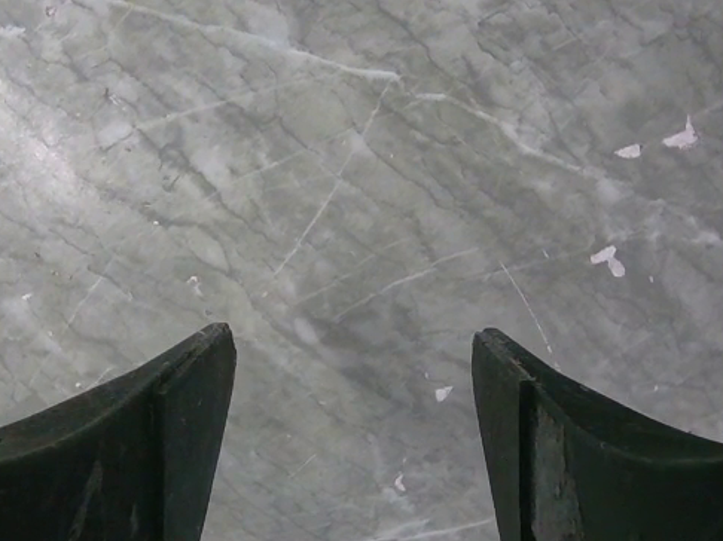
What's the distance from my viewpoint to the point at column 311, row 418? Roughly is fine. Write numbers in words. Nineteen centimetres
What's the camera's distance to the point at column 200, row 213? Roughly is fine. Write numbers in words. Eighteen centimetres
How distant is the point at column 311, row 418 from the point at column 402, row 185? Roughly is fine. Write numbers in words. Eight centimetres
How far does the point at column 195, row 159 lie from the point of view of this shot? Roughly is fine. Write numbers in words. Seventeen centimetres
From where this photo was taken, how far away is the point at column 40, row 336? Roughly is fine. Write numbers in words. Nineteen centimetres
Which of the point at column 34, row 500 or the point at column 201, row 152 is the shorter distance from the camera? The point at column 34, row 500
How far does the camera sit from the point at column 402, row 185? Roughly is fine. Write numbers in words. Seventeen centimetres
